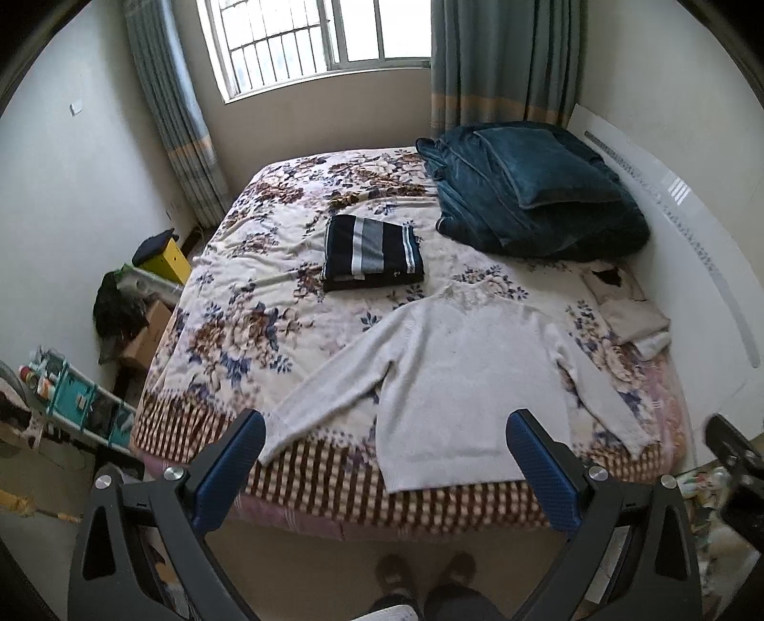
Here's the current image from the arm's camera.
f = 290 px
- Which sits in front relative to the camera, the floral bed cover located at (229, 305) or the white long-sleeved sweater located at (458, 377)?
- the white long-sleeved sweater
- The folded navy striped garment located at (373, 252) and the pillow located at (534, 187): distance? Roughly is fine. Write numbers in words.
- fifty-four centimetres
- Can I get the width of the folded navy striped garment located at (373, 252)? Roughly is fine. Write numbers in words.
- twenty-seven centimetres
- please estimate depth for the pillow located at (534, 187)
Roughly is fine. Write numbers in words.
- seventy-three centimetres
